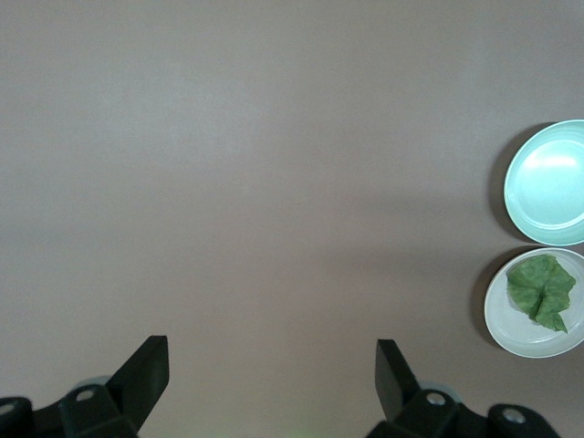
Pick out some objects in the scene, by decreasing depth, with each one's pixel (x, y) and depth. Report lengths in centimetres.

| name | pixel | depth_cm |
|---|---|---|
| white plate | [511, 328] | 61.6 |
| green leaf | [540, 287] | 59.1 |
| turquoise bowl | [544, 184] | 56.7 |

